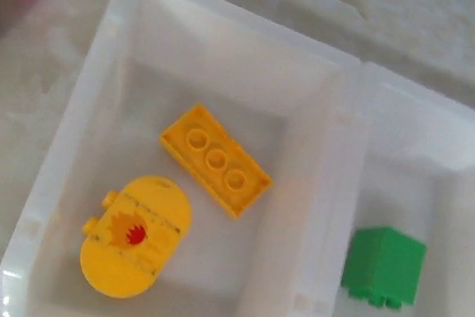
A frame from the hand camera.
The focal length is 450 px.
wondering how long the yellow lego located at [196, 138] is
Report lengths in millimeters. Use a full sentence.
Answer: The longest measurement of the yellow lego located at [196, 138] is around 63 mm.
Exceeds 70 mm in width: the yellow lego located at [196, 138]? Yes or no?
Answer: No
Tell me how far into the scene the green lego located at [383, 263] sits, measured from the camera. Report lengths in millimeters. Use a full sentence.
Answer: The depth of the green lego located at [383, 263] is 257 mm.
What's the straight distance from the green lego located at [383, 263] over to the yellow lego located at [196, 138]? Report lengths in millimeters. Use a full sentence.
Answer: The estimated distance from the yellow lego located at [196, 138] to the green lego located at [383, 263] is 130 mm.
